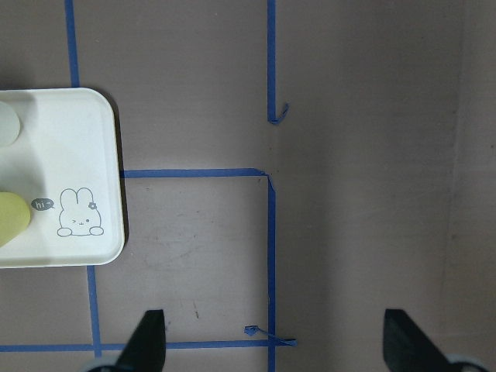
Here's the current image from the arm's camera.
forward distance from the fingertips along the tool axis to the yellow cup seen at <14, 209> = 26 cm
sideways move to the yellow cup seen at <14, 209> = 29 cm to the left
